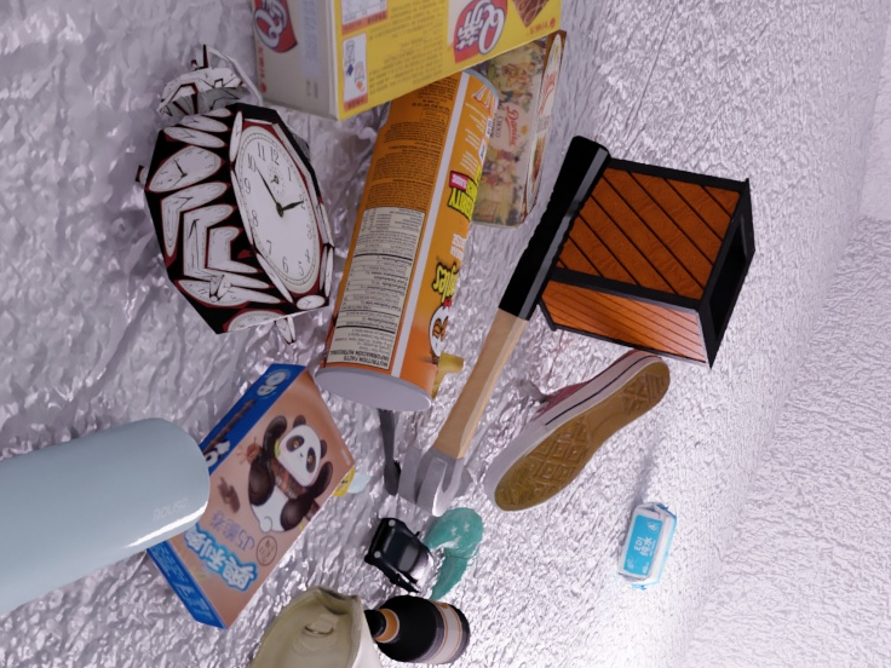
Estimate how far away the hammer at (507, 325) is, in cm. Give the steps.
Opposite edges: (600, 143), (418, 507)
Real size across the view ≈ 33.4 cm
Size in the image = √((600 - 418)² + (507 - 143)²) = 407 px
Focal length ≈ 1110 px
Depth = focal length · real size / size in the image = 1110 · 33.4 / 407 = 91.1 cm
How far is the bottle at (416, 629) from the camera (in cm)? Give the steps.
Opposite edges: (366, 622), (470, 630)
Real size across the view ≈ 9.2 cm
Size in the image = √((470 - 366)² + (630 - 622)²) = 104 px
Depth = focal length · real size / size in the image = 1110 · 9.2 / 104 = 98.2 cm
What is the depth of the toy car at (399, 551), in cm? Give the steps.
Opposite edges: (374, 532), (432, 577)
Real size across the view ≈ 6.3 cm
Size in the image = √((432 - 374)² + (577 - 532)²) = 73 px
Depth = focal length · real size / size in the image = 1110 · 6.3 / 73 = 95.8 cm
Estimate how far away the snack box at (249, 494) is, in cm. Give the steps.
Opposite edges: (324, 401), (170, 585)
Real size across the view ≈ 15.0 cm
Size in the image = √((324 - 170)² + (585 - 401)²) = 240 px
Depth = focal length · real size / size in the image = 1110 · 15.0 / 240 = 69.4 cm
